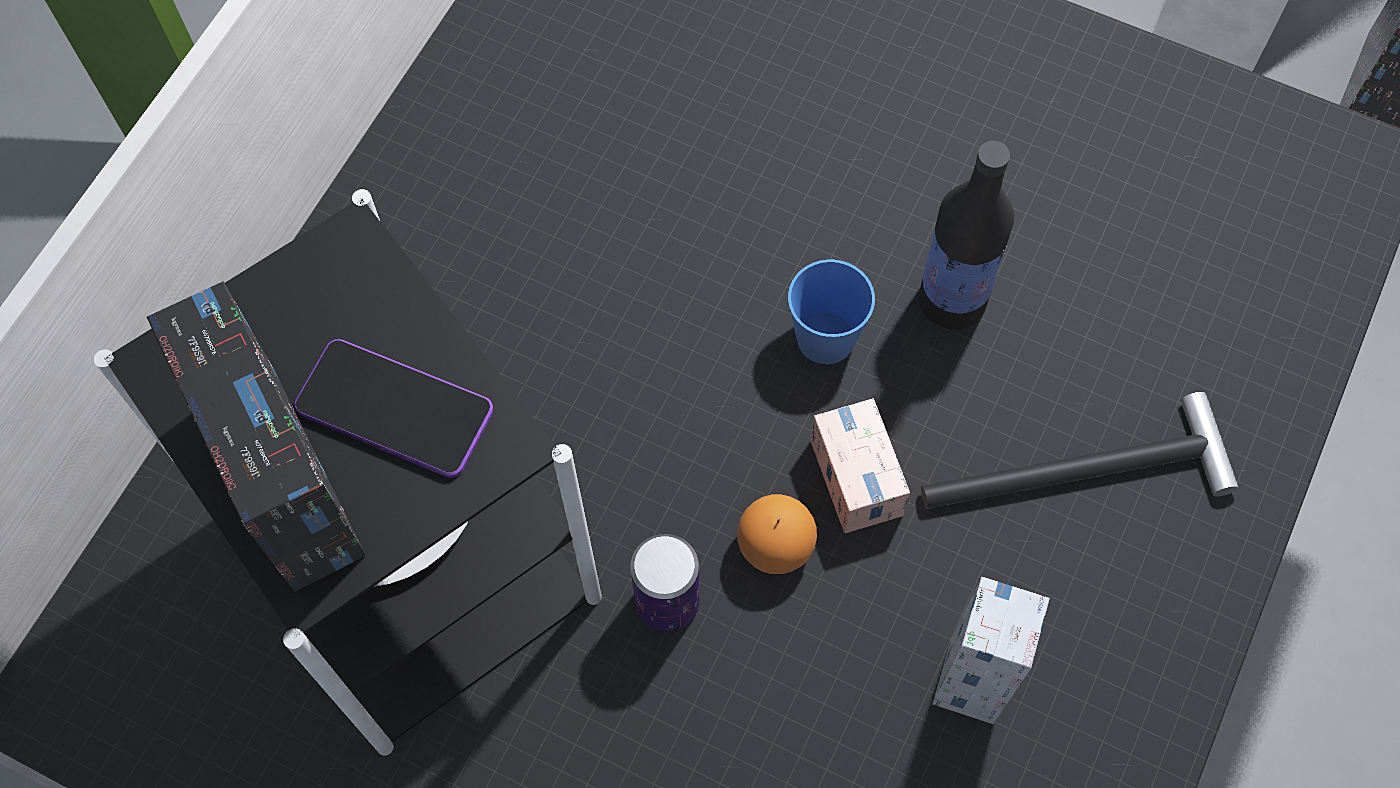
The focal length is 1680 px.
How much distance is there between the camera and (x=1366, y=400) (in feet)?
9.052

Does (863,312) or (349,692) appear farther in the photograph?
(863,312)

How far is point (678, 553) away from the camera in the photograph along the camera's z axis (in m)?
1.621

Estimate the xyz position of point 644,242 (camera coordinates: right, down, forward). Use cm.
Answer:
(-6.3, -17.2, 190.0)

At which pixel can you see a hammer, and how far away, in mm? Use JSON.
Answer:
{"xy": [1103, 463], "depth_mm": 1760}

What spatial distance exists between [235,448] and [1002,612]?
0.689 metres

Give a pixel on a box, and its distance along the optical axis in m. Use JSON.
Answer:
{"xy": [255, 437], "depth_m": 1.202}

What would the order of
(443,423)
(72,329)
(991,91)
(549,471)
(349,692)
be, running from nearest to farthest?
(443,423) → (349,692) → (72,329) → (549,471) → (991,91)

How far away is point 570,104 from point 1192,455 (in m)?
0.812

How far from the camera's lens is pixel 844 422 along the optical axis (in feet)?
5.682

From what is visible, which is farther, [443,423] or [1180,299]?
[1180,299]

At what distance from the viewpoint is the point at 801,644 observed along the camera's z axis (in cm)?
170.9

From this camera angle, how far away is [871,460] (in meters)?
1.715

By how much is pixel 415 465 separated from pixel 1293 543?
1757 millimetres

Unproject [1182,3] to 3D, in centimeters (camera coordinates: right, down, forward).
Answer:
(83.5, -67.6, 290.0)

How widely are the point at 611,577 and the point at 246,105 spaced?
605 millimetres

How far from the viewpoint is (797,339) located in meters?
1.822

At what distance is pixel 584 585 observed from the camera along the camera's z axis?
1673 mm

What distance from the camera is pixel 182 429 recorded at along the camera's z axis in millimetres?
1379
